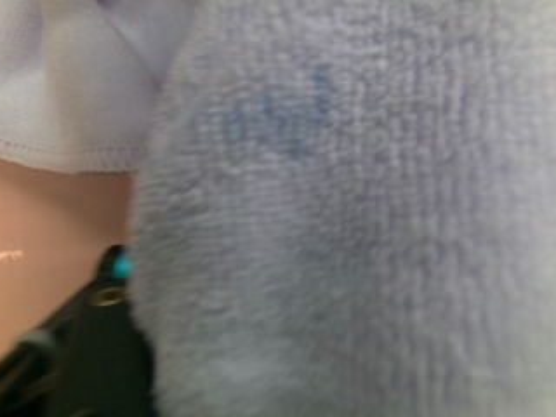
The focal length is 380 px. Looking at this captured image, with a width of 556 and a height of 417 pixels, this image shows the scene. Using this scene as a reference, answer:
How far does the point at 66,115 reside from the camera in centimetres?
14.8

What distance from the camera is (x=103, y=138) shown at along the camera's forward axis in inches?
5.77

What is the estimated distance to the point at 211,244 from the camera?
2.39 inches

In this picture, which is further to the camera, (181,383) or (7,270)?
(7,270)

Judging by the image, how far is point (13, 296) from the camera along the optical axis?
149 mm

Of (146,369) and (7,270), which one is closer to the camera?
(146,369)

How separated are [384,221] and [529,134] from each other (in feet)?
0.08

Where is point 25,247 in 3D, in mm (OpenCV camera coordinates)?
(-102, 16, 154)

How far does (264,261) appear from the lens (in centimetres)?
6.0

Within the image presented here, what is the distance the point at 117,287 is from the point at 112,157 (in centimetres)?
8.4

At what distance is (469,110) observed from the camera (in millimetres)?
51

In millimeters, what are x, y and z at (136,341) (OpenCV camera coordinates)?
(-25, 23, 66)

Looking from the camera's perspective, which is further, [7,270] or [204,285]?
[7,270]

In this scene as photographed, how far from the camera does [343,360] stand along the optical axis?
54 mm

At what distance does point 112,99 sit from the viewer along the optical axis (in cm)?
14.4

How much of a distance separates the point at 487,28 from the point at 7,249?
0.578 feet

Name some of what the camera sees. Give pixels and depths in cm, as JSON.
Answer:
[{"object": "smoother pale cloth", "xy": [21, 86], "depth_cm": 15.2}, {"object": "fuzzy lilac sock", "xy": [386, 226], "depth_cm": 5.2}]

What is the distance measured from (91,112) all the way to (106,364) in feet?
0.37
